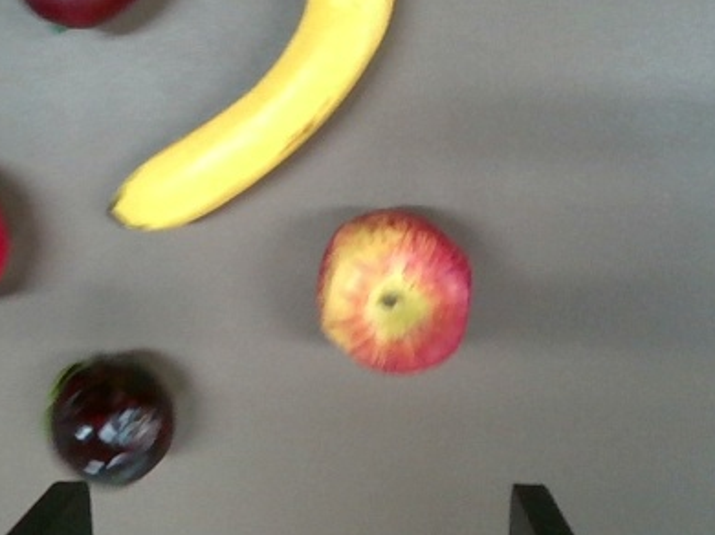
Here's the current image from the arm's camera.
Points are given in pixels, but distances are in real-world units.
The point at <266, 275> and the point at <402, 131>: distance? 9.9cm
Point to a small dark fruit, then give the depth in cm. <114, 420>, 32.6cm
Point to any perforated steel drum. no perforated steel drum in this image
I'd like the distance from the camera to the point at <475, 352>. 36.7cm
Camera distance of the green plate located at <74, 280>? not in the image
